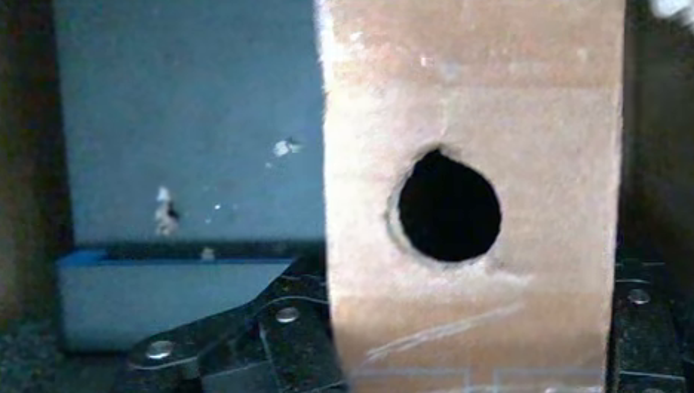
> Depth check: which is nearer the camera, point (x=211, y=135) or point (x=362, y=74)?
point (x=362, y=74)
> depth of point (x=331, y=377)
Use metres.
0.097 m
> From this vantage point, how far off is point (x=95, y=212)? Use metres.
0.286 m
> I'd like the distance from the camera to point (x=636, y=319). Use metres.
0.105 m
